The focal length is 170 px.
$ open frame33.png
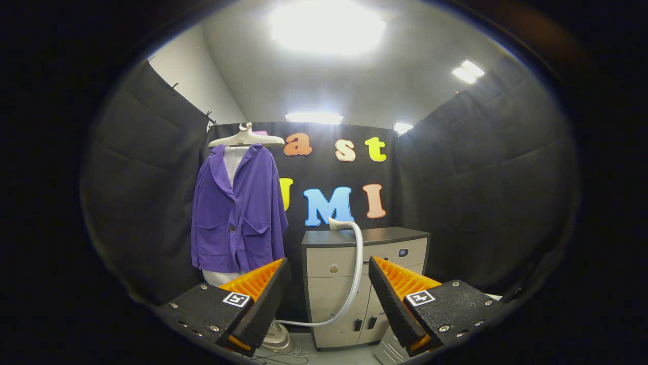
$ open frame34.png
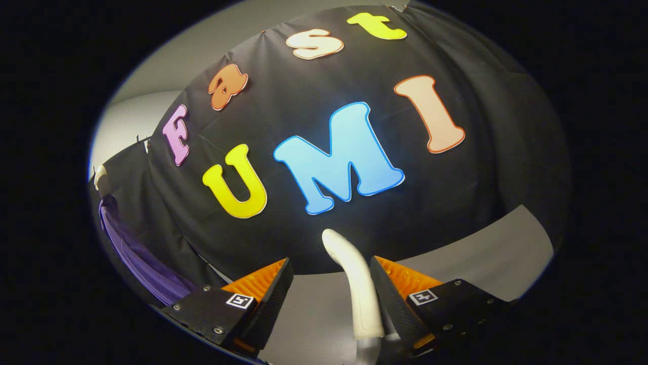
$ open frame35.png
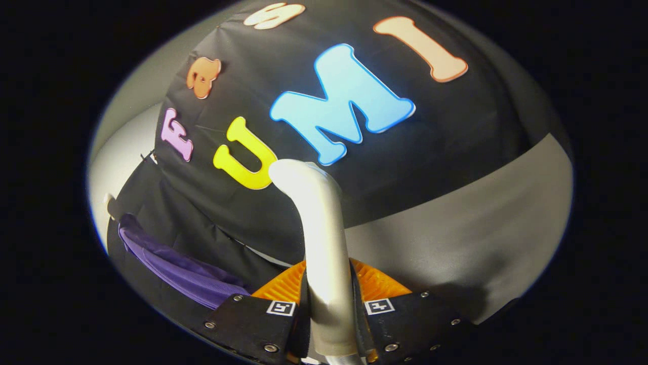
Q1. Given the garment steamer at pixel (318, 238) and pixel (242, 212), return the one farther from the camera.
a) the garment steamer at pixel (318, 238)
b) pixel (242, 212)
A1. b

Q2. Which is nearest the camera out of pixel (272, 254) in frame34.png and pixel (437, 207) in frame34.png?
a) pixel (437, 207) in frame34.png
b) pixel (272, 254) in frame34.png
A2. a

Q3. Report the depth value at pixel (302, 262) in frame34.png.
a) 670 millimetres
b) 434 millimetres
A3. a

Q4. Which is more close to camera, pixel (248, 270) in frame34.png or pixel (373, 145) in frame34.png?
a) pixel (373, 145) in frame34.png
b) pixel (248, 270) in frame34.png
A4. a

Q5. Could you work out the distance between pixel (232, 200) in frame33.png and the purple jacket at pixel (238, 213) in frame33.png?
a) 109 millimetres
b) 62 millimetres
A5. b

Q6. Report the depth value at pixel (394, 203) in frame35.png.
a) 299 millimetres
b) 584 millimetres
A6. b

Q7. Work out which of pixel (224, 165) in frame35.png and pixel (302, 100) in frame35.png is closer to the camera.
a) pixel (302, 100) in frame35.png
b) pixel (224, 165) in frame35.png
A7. a

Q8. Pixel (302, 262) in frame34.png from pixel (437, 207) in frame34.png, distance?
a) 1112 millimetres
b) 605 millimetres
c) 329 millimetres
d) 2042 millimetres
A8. b

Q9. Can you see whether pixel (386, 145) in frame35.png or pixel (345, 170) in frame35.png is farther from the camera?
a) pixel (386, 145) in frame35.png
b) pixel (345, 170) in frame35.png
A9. b

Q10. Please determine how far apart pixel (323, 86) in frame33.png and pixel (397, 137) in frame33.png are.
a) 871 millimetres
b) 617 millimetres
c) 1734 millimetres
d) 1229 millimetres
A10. c

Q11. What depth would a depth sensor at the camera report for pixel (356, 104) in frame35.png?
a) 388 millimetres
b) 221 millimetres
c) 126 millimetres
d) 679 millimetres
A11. a

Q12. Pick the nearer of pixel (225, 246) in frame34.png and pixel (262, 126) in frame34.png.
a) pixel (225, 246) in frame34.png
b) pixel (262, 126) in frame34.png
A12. b

